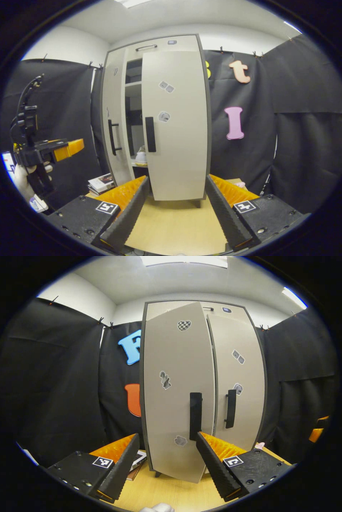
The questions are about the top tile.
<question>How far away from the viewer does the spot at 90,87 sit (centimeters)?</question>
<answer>112.8</answer>
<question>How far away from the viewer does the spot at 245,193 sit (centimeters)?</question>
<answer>7.8</answer>
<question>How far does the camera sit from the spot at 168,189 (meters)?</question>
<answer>0.486</answer>
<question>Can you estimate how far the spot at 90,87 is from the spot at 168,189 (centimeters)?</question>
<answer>146.8</answer>
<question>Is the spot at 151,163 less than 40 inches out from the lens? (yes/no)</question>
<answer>Yes</answer>
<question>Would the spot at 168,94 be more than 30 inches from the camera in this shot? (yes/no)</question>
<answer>No</answer>
